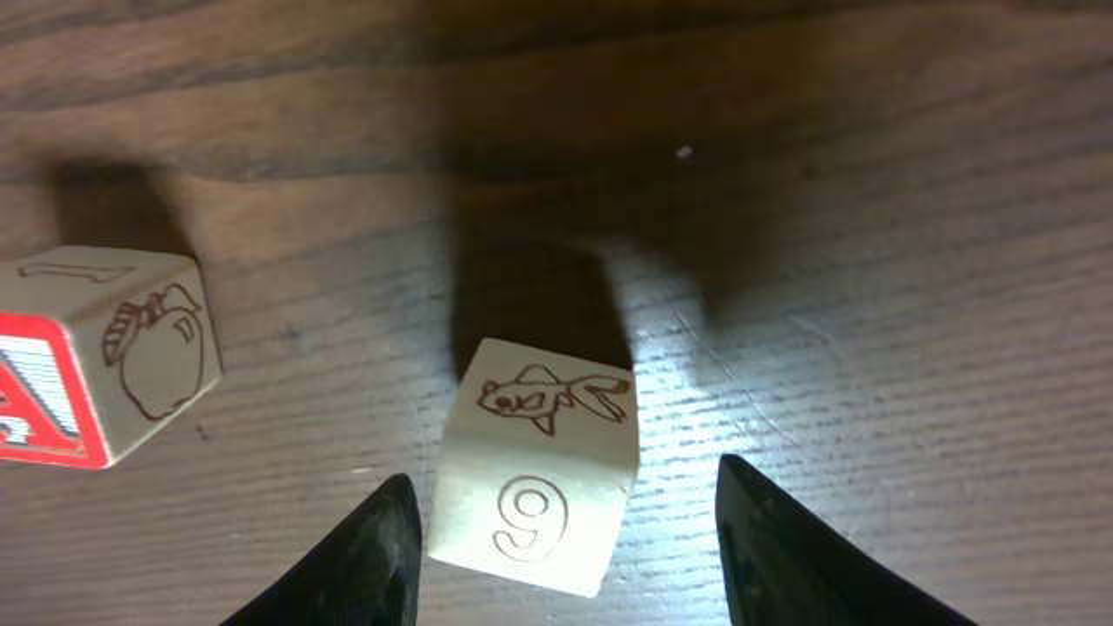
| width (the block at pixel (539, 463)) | 3.1 cm |
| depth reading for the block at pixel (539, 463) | 9.2 cm |
